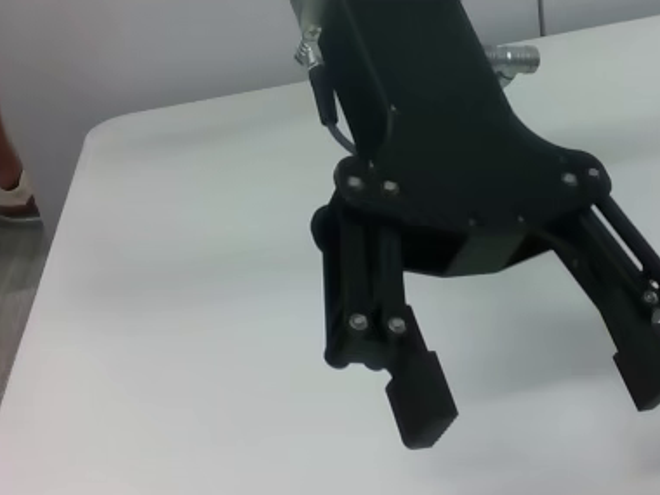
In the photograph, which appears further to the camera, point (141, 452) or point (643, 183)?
point (643, 183)

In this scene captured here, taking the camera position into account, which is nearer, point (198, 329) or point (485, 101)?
point (485, 101)

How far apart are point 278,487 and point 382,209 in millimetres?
141

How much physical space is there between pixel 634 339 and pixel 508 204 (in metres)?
0.055

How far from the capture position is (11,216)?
2.361 metres

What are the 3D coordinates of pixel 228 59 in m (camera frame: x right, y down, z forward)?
(-0.072, -0.134, 0.755)

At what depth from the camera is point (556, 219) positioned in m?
0.308

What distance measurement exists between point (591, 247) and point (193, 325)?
0.749 ft

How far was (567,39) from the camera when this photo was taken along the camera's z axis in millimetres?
709

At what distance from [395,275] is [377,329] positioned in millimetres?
16

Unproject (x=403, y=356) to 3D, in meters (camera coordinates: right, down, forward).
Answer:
(0.020, 0.029, 0.280)

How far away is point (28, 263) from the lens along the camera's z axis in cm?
215.6

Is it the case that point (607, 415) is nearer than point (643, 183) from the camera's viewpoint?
Yes

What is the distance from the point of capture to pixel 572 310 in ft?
1.450

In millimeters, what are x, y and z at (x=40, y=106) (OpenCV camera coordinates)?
(-206, -101, 772)

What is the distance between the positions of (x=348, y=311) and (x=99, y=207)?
36.2cm

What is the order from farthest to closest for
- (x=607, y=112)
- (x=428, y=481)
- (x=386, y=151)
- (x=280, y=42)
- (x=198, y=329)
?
(x=280, y=42)
(x=607, y=112)
(x=198, y=329)
(x=428, y=481)
(x=386, y=151)

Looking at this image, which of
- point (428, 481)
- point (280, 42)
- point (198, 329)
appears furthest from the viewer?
point (280, 42)

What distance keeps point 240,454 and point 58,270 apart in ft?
0.660

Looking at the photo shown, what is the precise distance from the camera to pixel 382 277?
28.8 cm

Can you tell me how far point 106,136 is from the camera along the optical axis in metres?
0.707

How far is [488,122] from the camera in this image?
314 millimetres

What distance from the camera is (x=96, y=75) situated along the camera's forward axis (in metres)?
0.759
